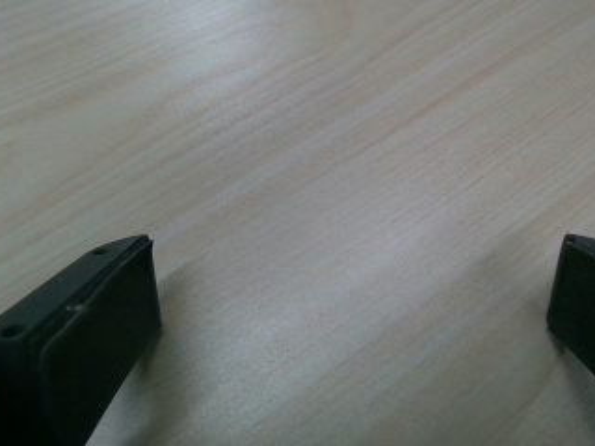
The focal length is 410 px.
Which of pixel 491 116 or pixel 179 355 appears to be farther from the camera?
pixel 491 116

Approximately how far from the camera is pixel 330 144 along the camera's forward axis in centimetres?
12.3

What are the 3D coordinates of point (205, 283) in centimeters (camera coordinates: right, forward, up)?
(-2.4, 10.5, -1.6)

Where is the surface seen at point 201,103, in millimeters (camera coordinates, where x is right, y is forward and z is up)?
(-31, 132, 39)

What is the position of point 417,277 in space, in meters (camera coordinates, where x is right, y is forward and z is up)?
(0.031, 0.103, -0.014)

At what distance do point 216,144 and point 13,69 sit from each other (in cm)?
8.0

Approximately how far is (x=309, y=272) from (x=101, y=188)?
66 millimetres

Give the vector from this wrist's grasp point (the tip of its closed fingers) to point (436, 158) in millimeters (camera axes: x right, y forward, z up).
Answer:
(28, 6, 27)

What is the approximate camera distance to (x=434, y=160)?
119 mm

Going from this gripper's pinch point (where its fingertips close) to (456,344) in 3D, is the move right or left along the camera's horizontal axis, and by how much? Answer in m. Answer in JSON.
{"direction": "right", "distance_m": 0.024}

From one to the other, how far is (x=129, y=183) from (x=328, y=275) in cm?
6.4

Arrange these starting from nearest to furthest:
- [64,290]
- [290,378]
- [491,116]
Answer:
[64,290], [290,378], [491,116]

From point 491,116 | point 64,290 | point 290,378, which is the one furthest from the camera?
point 491,116

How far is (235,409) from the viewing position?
92 mm

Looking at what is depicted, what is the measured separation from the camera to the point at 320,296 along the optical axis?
10.3cm

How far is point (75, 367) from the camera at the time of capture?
0.207 ft

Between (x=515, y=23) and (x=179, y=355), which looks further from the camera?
(x=515, y=23)

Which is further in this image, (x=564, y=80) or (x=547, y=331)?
(x=564, y=80)

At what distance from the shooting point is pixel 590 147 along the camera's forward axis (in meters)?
0.118

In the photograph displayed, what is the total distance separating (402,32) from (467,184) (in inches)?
2.57

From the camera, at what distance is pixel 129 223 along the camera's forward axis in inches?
4.49

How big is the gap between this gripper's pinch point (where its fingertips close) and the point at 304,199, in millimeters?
19

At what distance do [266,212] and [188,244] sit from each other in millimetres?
23

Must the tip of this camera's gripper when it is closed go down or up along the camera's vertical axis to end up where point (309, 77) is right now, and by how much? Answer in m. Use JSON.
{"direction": "up", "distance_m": 0.057}

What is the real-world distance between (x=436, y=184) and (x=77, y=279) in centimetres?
9.2

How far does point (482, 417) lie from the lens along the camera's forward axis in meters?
0.088

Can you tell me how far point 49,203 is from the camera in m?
0.118
